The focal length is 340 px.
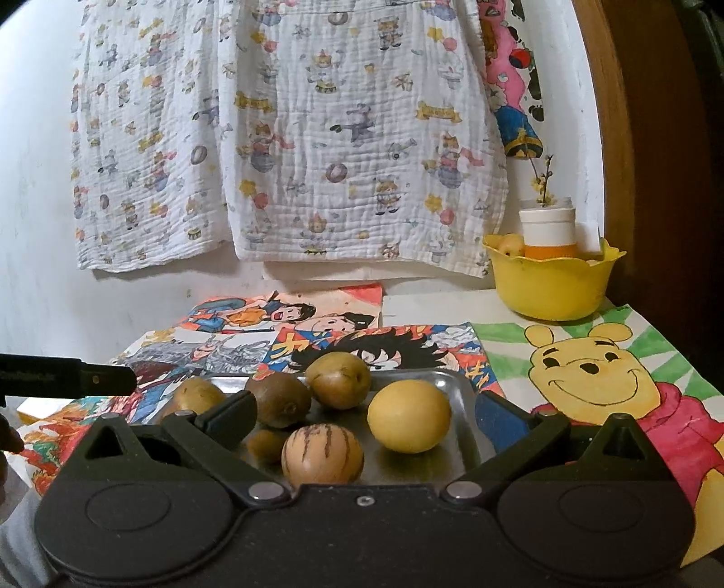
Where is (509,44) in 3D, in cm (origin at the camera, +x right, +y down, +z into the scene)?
(24.8, -46.4, 41.0)

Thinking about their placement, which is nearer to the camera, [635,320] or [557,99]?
[635,320]

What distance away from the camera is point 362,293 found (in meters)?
0.598

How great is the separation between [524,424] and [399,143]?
1.641 feet

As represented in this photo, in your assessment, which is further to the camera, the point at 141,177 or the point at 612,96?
the point at 141,177

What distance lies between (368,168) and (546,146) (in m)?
0.316

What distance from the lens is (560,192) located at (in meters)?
0.500

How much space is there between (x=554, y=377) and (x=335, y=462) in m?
0.242

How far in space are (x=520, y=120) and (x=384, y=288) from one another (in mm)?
389

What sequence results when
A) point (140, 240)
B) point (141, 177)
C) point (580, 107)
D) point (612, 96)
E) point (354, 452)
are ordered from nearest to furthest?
point (354, 452) → point (612, 96) → point (580, 107) → point (141, 177) → point (140, 240)

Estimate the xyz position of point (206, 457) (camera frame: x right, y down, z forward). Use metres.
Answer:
(-0.036, 0.032, 0.064)

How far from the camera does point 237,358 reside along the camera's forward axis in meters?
0.424

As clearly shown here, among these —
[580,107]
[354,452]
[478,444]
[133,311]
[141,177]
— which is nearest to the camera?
[354,452]

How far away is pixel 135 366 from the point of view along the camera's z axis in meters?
0.383

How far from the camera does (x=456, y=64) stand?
411mm

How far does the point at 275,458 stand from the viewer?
23.4cm

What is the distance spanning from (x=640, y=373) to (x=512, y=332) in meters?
0.181

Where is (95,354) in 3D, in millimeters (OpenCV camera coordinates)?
(-820, 130, 775)

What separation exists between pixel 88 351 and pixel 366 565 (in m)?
1.137

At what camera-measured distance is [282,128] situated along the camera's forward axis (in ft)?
1.624

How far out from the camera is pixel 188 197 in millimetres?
547

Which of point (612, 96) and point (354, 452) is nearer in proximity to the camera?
point (354, 452)

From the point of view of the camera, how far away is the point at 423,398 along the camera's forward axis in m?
0.226
